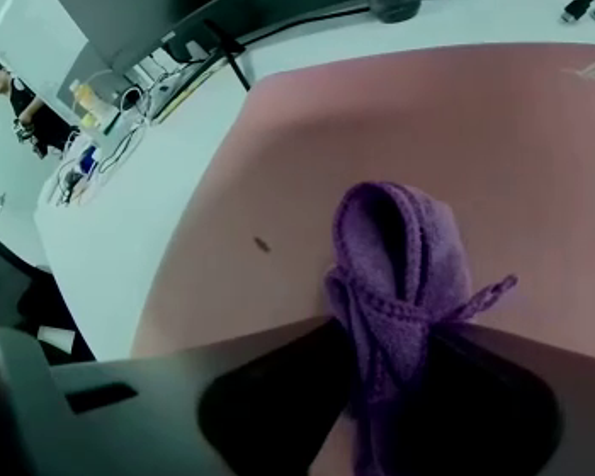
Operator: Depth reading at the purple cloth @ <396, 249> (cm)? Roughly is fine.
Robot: 9
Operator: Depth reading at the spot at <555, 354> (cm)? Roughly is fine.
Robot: 5
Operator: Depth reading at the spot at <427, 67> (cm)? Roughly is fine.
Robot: 19
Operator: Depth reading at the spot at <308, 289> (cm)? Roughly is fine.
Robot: 17
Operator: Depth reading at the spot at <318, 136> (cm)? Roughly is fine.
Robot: 22
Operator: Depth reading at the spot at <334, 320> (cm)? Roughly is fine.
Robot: 10
